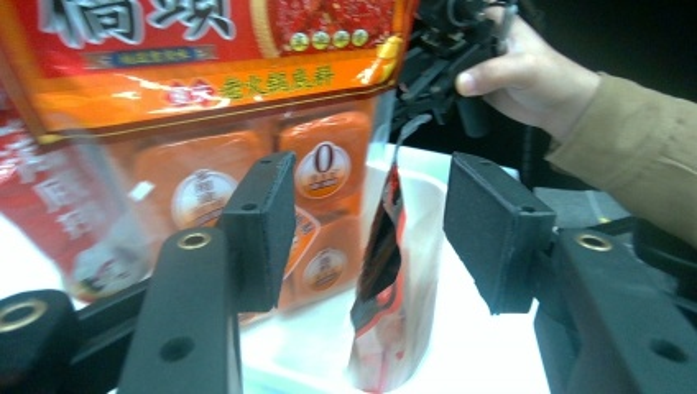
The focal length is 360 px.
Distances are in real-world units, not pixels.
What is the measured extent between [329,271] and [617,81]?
277mm

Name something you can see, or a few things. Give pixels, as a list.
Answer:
- small dark red pouch [378, 271]

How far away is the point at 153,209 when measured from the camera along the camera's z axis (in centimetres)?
16.8

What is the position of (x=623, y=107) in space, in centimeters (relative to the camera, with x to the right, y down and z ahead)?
(22.5, -7.2, 28.6)

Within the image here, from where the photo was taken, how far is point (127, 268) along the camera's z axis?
216mm

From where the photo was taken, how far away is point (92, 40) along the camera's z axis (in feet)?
0.43

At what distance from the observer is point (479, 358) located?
255mm

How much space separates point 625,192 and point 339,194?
0.27m

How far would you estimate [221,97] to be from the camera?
16.5 cm

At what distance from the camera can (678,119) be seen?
0.933 ft

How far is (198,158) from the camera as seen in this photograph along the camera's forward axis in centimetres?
17.0

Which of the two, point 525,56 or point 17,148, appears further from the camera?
point 525,56

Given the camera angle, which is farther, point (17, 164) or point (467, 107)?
point (467, 107)

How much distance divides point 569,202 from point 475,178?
153.6cm

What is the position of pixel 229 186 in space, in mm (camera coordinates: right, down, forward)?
(-61, -5, 185)

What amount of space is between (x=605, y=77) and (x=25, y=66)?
0.37 metres

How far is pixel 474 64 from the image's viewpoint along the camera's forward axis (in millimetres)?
270

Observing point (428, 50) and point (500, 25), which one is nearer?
point (500, 25)
